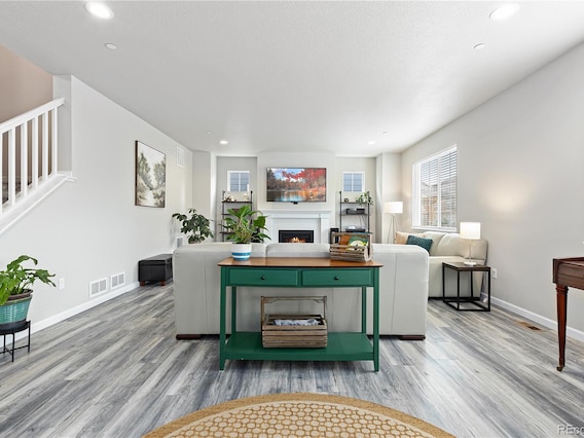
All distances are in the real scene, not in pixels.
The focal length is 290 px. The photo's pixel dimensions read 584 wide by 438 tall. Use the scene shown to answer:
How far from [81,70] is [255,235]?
274cm

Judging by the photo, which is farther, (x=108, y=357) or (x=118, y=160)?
(x=118, y=160)

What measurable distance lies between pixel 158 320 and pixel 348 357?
6.99ft

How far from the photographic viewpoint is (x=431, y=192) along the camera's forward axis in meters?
5.74

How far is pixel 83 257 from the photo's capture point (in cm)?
349

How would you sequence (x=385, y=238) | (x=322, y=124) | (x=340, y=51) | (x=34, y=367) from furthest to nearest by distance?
(x=385, y=238) > (x=322, y=124) > (x=340, y=51) > (x=34, y=367)

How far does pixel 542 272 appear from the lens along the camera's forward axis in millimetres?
3029

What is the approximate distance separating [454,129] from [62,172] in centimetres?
556

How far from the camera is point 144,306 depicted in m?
3.60

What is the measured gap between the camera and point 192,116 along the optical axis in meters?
4.63

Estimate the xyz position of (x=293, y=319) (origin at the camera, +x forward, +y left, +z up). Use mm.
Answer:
(2291, -14, -796)

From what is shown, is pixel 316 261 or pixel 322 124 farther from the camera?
pixel 322 124

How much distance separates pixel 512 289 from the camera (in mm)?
3433

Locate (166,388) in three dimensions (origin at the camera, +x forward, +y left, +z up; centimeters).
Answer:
(188, 82, -110)

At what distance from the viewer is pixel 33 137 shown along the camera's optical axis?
305 cm

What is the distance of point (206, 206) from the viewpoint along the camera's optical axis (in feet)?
23.4

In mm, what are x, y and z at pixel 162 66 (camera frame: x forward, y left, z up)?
(3058, 1359, 1611)

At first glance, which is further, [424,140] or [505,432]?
[424,140]

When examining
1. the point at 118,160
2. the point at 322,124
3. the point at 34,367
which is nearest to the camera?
the point at 34,367

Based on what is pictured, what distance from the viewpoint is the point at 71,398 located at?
5.84 feet

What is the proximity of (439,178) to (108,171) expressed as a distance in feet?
17.9

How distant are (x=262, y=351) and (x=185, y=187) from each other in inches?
214

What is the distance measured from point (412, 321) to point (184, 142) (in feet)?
18.4
